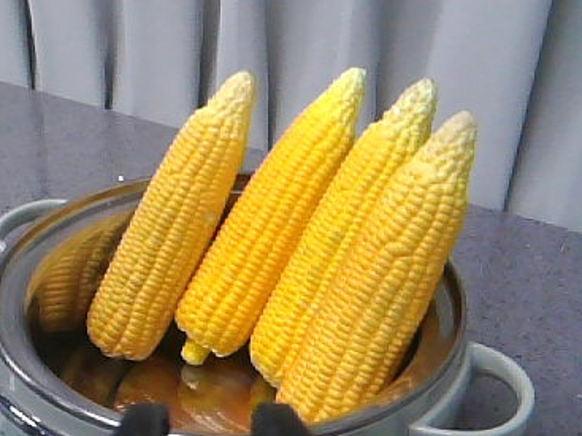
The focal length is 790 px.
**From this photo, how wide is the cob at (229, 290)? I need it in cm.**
I'd put it at 4.0 cm.

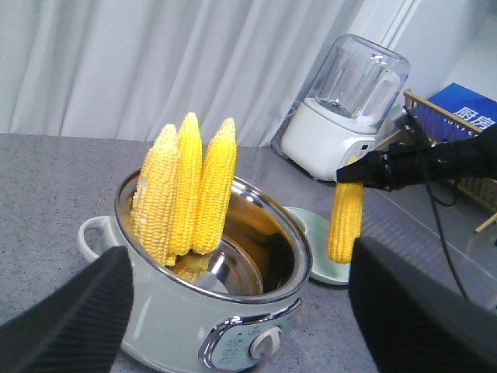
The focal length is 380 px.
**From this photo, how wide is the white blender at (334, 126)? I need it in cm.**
I'd put it at 20.8 cm.

